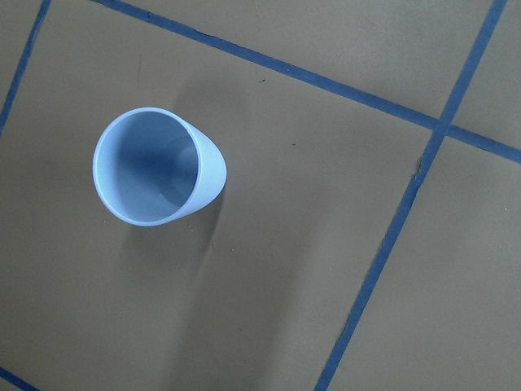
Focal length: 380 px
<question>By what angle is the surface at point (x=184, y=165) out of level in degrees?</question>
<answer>15</answer>
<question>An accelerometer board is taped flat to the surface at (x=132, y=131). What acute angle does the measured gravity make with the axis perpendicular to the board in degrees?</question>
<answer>86</answer>
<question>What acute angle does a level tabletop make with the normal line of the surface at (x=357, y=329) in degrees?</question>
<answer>90</answer>
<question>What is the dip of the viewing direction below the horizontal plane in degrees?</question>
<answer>80</answer>
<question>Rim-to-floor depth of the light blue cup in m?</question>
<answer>0.097</answer>
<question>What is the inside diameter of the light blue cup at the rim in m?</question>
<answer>0.074</answer>
